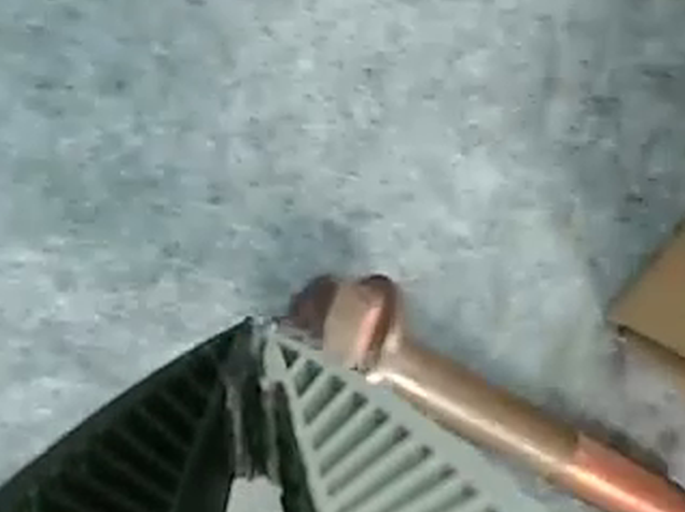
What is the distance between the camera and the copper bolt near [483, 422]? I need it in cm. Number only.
15.2
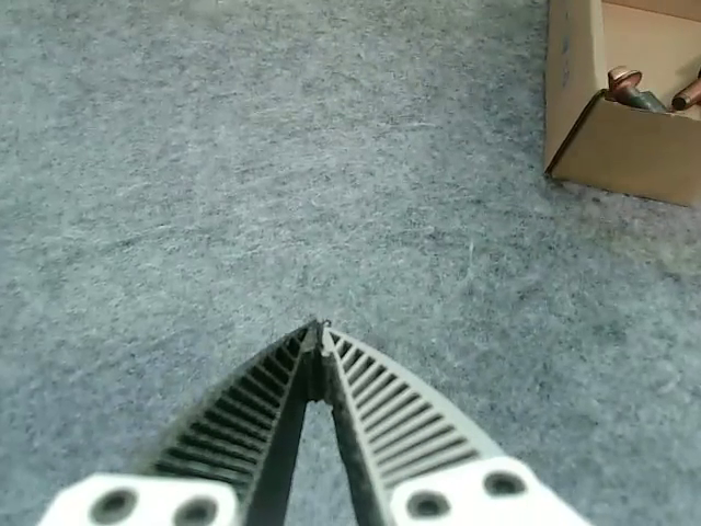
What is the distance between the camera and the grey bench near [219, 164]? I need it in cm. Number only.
22.4
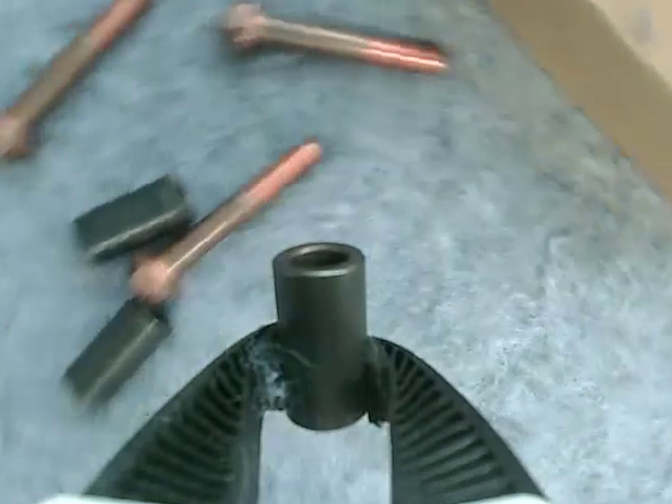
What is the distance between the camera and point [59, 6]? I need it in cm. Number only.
18.6
